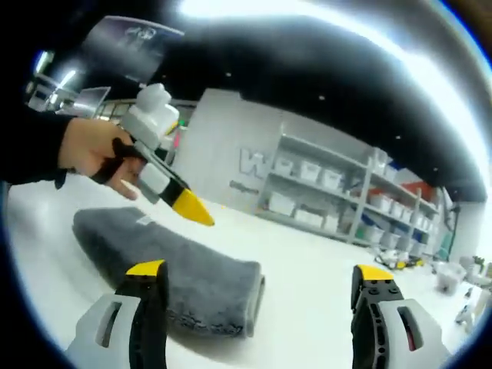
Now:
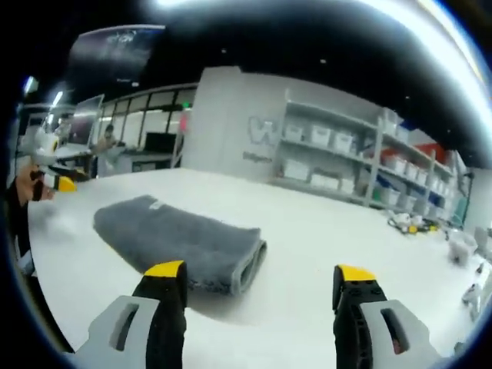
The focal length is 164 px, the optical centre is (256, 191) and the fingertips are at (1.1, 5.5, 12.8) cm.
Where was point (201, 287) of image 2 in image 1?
[205, 328]
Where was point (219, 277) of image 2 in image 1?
[226, 316]
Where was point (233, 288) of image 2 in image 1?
[246, 331]
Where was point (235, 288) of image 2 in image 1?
[249, 331]
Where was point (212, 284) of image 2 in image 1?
[220, 325]
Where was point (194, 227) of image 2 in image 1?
[188, 252]
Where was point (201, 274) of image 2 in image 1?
[204, 310]
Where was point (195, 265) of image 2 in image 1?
[195, 299]
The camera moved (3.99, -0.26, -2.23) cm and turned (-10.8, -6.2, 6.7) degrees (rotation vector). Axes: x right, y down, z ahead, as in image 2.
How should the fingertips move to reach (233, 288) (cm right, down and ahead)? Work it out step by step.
Same point in image 1: (246, 331)
Lens distortion: too large to triangulate
Depth by eye ≈ 14.3 cm
Right of the camera ≈ -2.4 cm
Down from the camera ≈ 9.9 cm
Offset = (right, down, depth) - fingertips = (-2.4, 9.9, 14.3) - (1.1, 5.5, 12.8) = (-3.5, 4.4, 1.5) cm
Between the fingers? no
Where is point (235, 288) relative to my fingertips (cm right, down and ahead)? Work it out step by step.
Same point in image 1: (249, 331)
Lens distortion: too large to triangulate
Depth by eye ≈ 14.6 cm
Right of the camera ≈ -2.2 cm
Down from the camera ≈ 10.1 cm
Offset = (right, down, depth) - fingertips = (-2.2, 10.1, 14.6) - (1.1, 5.5, 12.8) = (-3.3, 4.6, 1.8) cm
Between the fingers? no
